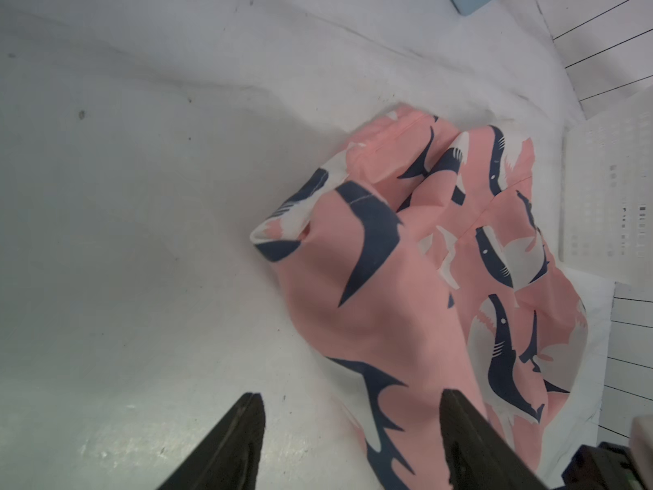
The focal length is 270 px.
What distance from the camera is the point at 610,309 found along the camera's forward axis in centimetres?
59.5

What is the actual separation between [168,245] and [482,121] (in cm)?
31.2

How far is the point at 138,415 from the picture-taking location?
12.6 cm

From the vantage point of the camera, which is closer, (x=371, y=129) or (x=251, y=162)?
(x=251, y=162)

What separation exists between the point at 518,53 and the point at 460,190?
0.25 m

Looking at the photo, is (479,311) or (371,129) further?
(479,311)

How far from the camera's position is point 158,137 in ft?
0.42

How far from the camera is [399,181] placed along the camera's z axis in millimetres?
194

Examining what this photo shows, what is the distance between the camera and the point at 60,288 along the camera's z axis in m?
0.11

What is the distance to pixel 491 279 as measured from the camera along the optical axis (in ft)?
0.83

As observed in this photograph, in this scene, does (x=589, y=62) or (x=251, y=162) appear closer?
(x=251, y=162)

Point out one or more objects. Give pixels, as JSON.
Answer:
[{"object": "shorts", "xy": [384, 276]}]

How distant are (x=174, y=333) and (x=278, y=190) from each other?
8.7 centimetres

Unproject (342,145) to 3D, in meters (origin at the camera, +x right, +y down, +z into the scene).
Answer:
(0.011, -0.062, 0.183)

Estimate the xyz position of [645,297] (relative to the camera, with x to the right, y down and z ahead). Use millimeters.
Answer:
(682, 106, 560)

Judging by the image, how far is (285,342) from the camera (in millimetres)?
166

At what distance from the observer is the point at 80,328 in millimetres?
115

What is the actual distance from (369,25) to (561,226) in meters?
0.43
